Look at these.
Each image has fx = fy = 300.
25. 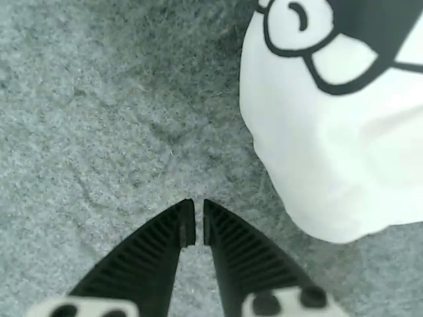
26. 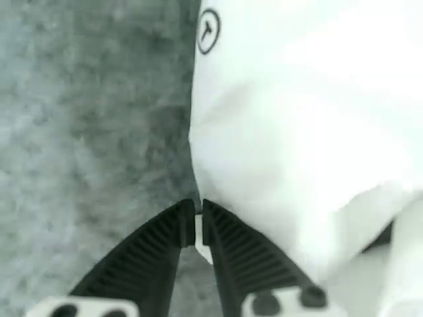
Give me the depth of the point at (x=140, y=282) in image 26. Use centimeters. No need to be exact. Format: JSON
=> {"estimate_cm": 9}
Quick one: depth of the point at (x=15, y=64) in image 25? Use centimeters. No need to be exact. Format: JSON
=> {"estimate_cm": 15}
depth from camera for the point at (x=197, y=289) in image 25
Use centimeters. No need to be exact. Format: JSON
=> {"estimate_cm": 21}
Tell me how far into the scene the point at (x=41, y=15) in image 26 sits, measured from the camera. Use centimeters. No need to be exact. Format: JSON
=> {"estimate_cm": 11}
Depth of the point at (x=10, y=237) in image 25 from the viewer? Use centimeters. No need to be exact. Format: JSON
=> {"estimate_cm": 19}
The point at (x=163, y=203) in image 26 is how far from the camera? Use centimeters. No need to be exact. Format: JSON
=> {"estimate_cm": 13}
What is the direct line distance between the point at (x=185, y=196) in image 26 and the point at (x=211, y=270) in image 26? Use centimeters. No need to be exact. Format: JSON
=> {"estimate_cm": 4}
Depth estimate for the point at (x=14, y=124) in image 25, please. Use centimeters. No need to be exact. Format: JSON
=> {"estimate_cm": 16}
